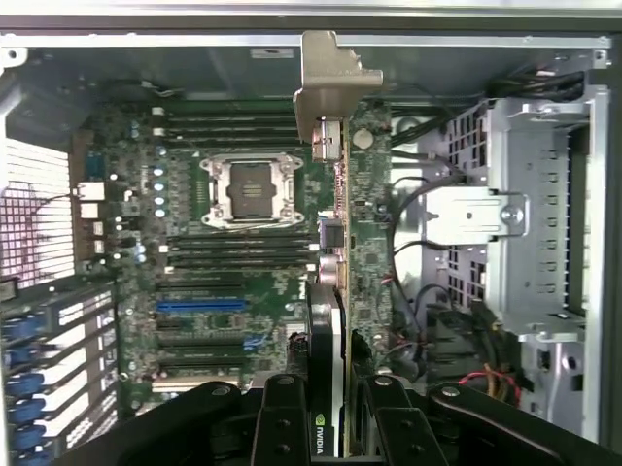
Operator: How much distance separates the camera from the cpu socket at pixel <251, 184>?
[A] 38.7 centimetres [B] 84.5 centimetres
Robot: [A]
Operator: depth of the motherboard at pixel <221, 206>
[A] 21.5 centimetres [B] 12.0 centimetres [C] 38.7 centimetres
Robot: [C]
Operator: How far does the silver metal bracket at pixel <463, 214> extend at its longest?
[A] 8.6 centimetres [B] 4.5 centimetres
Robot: [A]
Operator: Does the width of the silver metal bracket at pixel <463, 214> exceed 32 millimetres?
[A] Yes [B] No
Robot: [A]
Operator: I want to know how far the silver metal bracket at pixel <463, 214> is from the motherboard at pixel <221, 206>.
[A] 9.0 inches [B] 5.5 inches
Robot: [A]
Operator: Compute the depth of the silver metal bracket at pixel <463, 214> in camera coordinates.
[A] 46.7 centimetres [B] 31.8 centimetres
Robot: [B]
